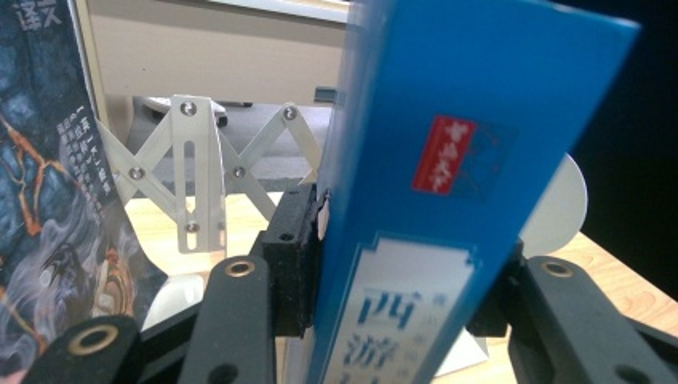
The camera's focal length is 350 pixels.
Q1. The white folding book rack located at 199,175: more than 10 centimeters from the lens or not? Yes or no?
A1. yes

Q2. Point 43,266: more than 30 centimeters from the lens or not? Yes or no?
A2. no

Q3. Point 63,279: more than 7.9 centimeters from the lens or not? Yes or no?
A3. yes

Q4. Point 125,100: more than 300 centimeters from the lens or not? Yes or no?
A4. no

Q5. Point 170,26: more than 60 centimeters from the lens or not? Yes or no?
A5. yes

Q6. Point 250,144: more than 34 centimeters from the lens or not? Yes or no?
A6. no

